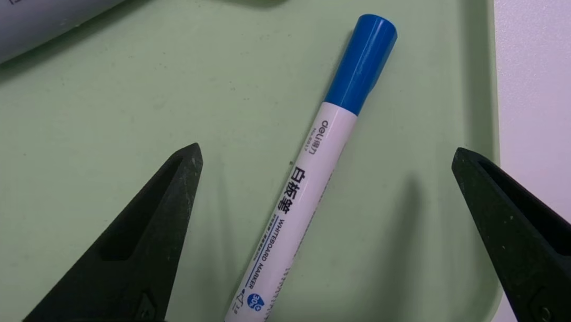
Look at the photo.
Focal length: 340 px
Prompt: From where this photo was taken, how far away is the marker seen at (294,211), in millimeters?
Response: 133

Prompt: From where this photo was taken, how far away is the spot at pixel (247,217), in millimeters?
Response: 149

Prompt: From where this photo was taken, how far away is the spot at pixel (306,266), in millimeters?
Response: 149

